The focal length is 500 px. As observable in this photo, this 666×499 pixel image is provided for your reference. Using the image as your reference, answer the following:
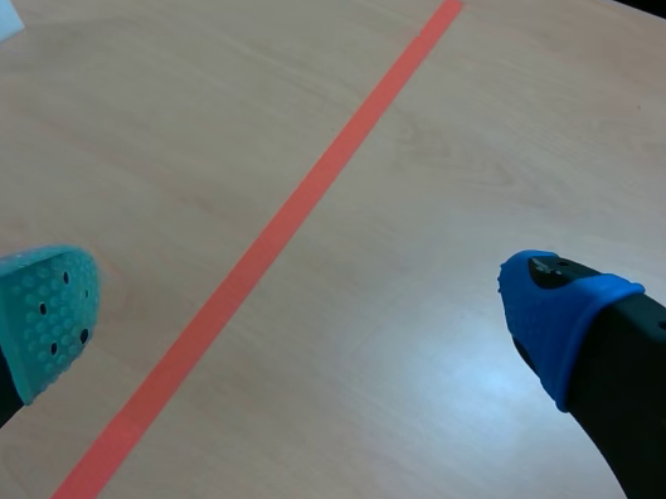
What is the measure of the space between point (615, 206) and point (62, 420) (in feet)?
1.358

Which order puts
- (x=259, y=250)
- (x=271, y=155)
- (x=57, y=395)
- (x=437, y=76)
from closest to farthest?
(x=57, y=395)
(x=259, y=250)
(x=271, y=155)
(x=437, y=76)

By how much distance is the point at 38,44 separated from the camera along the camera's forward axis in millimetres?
435

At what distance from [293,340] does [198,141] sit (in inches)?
7.09

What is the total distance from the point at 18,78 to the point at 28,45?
4.0 cm

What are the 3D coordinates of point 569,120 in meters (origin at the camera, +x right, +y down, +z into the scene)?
(0.206, -0.112, 0.421)

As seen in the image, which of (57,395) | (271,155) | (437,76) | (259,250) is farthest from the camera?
(437,76)

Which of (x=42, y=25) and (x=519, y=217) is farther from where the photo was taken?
(x=42, y=25)

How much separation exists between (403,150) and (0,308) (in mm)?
341

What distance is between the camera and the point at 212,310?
325mm

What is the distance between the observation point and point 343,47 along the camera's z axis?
45.1 cm

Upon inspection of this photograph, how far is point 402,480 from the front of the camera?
28.1 cm

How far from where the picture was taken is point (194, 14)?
462mm

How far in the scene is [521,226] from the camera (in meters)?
0.368

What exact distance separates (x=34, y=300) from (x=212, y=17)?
1.429ft

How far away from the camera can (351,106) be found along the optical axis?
1.367 feet

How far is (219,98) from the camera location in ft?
1.356

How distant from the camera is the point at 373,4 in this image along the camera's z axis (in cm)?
48.3

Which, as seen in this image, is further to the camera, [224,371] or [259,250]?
[259,250]

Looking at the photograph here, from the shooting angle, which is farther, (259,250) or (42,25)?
(42,25)

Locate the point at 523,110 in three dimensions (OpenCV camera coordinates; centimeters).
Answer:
(16.6, -12.1, 42.4)

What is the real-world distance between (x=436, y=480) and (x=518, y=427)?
61mm

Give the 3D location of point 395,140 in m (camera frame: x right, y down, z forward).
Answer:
(0.051, -0.088, 0.401)
